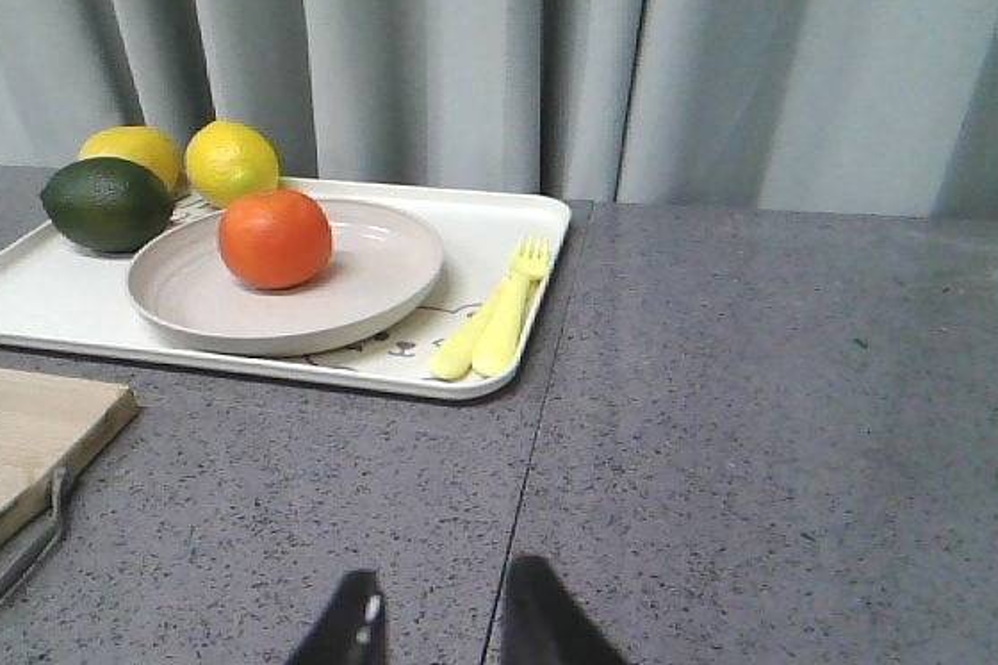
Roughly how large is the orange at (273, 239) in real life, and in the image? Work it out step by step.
True span ≈ 7.0 cm
Edges: (220, 251), (330, 228)
Span in the image = √((330 - 220)² + (251 - 228)²) = 112 px
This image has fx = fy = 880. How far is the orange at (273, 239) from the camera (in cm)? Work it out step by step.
Distance from the camera = focal length × true span / span in the image = 880 × 7.0 / 112 = 55.0 cm
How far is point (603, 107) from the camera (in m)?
0.649
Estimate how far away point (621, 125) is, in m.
0.660
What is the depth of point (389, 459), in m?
0.424
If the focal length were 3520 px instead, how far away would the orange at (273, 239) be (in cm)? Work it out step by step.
Distance from the camera = focal length × true span / span in the image = 3520 × 7.0 / 112 = 220.0 cm
